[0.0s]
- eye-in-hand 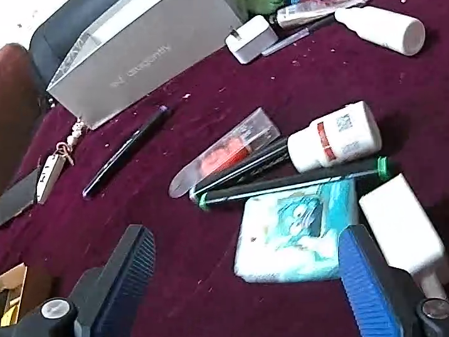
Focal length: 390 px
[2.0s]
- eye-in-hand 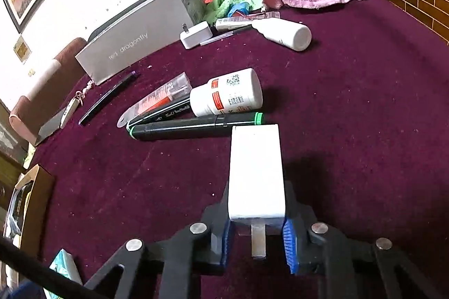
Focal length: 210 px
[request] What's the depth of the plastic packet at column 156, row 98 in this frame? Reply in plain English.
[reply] Approximately 0.217 metres.
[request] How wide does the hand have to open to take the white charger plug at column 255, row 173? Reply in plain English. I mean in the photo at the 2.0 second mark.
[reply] The white charger plug at column 255, row 173: about 0.024 metres.
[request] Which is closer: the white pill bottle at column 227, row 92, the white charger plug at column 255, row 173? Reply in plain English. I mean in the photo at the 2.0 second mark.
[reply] The white charger plug is in front.
